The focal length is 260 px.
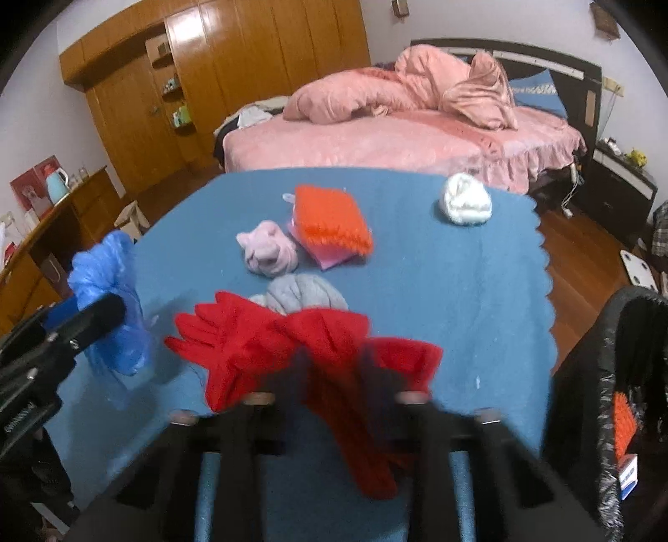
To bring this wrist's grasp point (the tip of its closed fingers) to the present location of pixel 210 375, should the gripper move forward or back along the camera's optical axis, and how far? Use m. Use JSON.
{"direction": "forward", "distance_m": 0.021}

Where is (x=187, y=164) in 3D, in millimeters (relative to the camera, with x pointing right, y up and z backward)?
(-1833, 1499, -2542)

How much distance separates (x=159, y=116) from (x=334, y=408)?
363.0cm

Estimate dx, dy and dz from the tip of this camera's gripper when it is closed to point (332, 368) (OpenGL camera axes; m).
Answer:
(-0.002, -0.005, 0.008)

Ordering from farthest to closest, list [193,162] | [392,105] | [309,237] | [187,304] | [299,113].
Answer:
[193,162] → [299,113] → [392,105] → [187,304] → [309,237]

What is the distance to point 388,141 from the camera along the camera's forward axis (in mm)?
603

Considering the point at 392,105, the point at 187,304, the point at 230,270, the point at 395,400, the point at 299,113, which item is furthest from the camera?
the point at 299,113

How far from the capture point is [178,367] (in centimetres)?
17.8

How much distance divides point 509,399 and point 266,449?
0.148 meters

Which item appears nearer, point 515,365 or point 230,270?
point 515,365

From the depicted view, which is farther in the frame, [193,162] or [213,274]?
[193,162]

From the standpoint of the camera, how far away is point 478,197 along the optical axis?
0.220 metres

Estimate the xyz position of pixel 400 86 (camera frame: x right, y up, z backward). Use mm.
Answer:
(286, 866, -848)

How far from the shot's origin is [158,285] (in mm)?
260

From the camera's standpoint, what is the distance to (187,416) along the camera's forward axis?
2.52 inches

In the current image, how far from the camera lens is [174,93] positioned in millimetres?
1863

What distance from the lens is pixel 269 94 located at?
89.41 inches

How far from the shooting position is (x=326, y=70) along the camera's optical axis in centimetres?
232.3

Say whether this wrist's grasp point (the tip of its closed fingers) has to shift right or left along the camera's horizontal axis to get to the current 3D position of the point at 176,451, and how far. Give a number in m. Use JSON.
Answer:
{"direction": "left", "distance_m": 0.045}

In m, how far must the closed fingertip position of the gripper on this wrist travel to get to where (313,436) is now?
0.056

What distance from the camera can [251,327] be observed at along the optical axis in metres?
0.153

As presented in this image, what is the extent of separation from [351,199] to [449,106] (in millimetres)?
833

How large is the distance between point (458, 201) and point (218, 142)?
1.600m

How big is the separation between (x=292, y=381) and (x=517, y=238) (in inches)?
10.27

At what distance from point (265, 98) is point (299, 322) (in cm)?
314.3

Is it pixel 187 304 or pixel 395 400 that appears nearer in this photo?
pixel 395 400

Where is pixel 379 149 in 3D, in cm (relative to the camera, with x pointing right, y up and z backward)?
(11.1, 33.8, -57.1)
